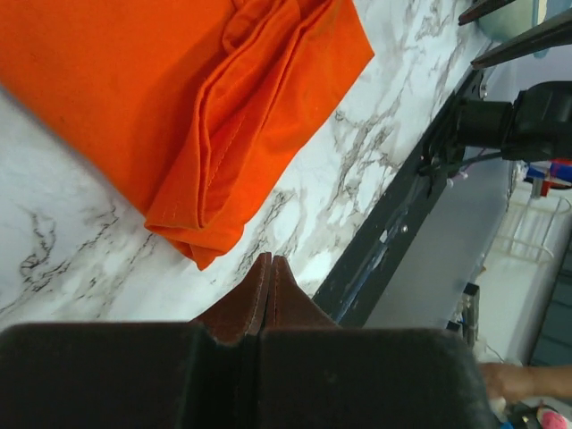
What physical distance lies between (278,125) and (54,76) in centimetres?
11.2

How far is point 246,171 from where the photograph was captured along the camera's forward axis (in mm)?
202

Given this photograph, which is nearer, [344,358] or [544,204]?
[344,358]

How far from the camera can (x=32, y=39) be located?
0.422ft

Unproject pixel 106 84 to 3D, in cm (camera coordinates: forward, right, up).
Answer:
(15.0, -7.9, 5.8)

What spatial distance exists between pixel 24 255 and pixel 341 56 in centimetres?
21.2

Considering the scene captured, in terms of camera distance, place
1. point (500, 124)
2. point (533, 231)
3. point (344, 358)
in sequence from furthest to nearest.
1. point (533, 231)
2. point (500, 124)
3. point (344, 358)

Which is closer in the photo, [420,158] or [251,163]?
[251,163]

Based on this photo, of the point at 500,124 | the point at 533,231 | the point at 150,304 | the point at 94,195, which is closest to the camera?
the point at 94,195

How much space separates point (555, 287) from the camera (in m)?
2.11

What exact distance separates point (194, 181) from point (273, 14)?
0.10 meters

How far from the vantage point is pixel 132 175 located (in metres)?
0.17

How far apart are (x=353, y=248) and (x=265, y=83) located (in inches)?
8.82

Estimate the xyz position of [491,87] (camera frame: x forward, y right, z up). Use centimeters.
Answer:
(57.8, 33.9, 22.0)

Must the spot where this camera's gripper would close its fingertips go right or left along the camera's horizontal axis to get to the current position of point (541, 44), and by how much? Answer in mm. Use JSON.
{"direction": "right", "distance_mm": 128}

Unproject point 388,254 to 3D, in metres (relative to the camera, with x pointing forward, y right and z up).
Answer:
(0.431, 0.123, -0.044)

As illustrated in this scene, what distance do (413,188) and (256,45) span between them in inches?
12.65

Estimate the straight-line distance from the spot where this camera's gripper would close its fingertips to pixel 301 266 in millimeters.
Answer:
157

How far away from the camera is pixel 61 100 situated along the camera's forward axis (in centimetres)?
14.0

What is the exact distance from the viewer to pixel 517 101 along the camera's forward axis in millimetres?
440

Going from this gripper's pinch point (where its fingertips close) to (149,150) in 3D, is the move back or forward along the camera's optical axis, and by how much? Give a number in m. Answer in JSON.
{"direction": "forward", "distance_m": 0.020}

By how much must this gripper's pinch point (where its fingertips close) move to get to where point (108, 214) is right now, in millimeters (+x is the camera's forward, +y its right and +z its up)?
(21, -81, 21)

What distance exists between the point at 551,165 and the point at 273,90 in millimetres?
1101

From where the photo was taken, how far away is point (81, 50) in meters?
0.14

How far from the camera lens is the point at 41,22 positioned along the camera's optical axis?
129 mm

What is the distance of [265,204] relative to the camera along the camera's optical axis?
0.824ft

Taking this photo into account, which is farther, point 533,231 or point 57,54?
point 533,231
